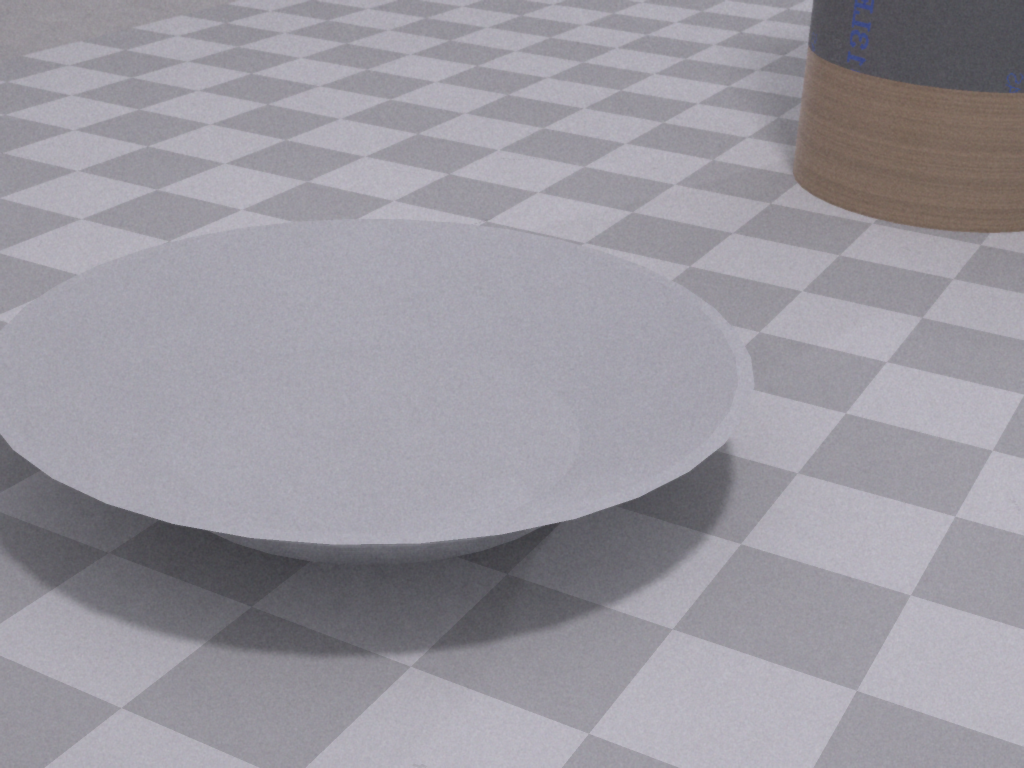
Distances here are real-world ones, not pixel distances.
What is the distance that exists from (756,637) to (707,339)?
0.246ft

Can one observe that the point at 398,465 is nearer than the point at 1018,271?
Yes

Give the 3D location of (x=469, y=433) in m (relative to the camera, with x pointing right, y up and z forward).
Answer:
(-0.008, -0.010, 0.290)

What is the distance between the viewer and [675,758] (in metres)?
0.211

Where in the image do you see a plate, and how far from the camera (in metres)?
(369,385), 0.307 metres

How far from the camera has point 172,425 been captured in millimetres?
288

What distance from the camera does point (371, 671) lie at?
0.227m

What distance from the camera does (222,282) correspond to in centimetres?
32.6

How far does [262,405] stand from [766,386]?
10.8cm

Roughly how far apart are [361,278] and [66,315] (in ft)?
0.224

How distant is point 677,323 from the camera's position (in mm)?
305

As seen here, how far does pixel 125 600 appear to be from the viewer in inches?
9.52

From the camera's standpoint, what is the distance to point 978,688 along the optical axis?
229 millimetres

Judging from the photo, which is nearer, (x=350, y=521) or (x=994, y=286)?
(x=350, y=521)

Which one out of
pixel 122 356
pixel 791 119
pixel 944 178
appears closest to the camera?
pixel 122 356

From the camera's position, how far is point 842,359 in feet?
1.107

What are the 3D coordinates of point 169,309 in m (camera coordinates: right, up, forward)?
(-0.072, 0.016, 0.314)

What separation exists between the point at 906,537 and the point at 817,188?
0.194m
